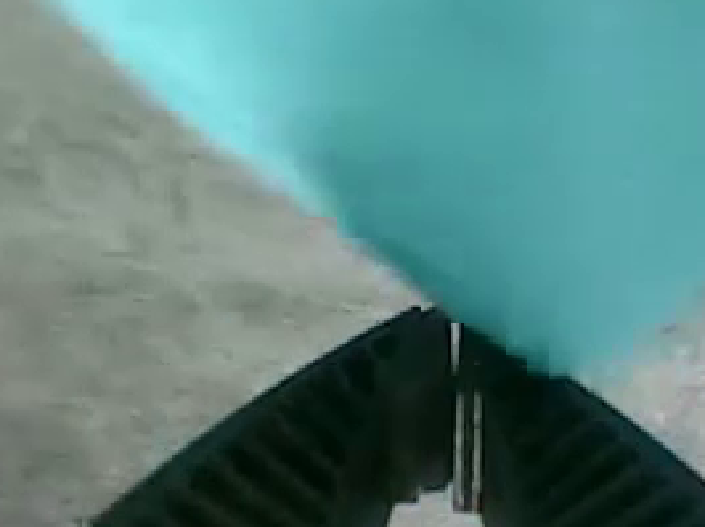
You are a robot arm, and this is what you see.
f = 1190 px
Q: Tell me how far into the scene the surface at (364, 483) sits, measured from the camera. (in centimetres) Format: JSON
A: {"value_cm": 11.2}
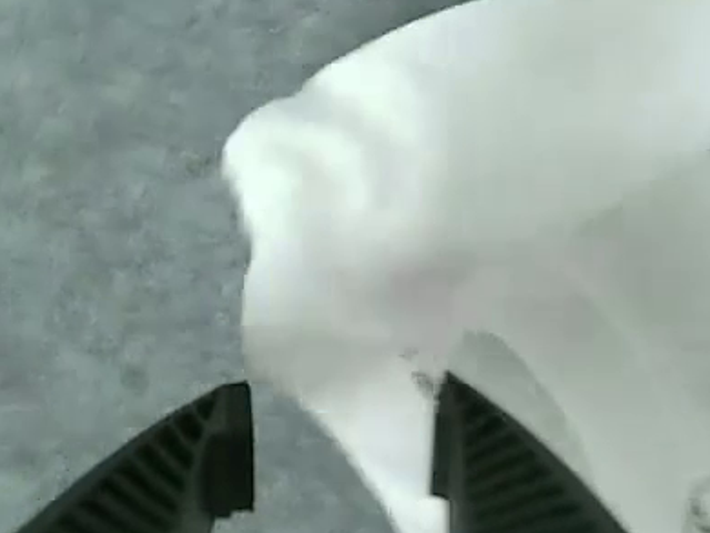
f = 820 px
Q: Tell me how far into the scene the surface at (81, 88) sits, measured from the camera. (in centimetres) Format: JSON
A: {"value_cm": 22.3}
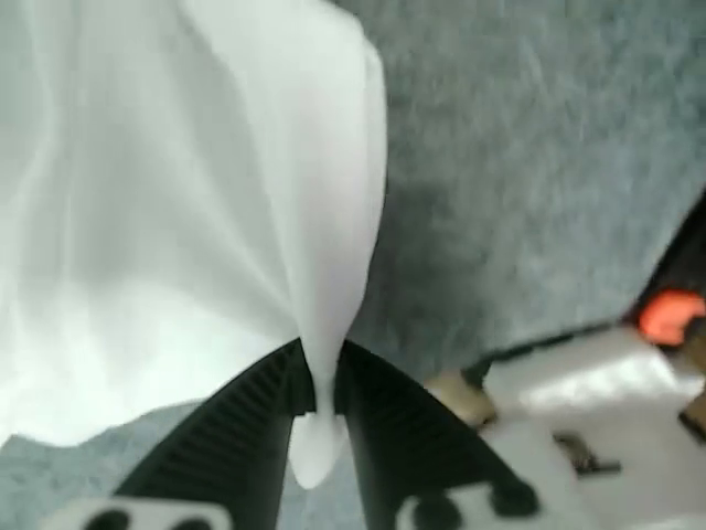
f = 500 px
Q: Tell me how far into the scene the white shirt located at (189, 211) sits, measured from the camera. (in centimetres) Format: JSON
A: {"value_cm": 14.5}
